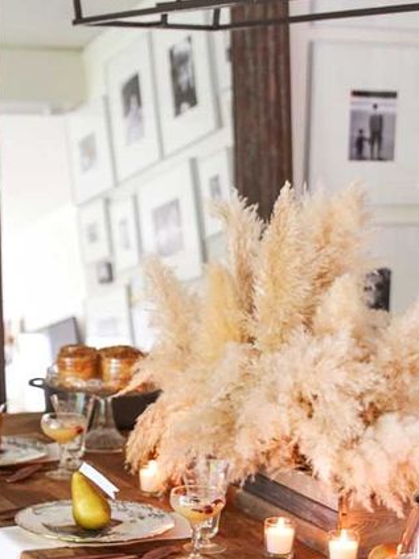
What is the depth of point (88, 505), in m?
2.611
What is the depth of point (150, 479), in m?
2.994
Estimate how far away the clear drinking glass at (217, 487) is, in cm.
254.1
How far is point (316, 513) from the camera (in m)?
2.656
